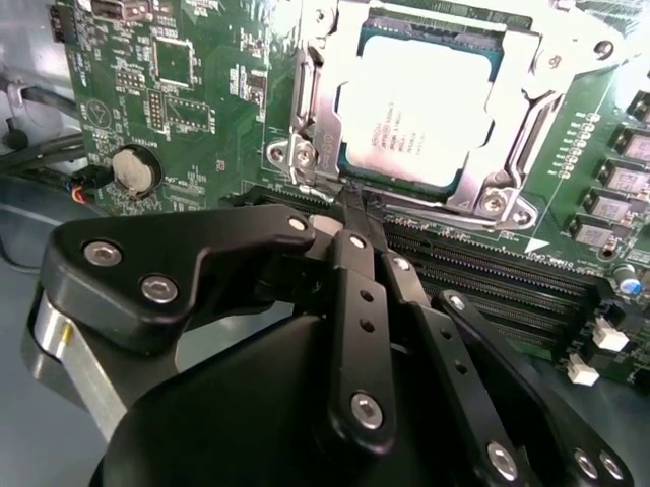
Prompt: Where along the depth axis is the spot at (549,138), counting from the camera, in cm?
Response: around 12.8cm

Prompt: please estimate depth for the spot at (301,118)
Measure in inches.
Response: around 5.6in

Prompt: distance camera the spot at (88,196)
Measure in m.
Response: around 0.205m

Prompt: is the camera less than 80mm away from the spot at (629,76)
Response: no

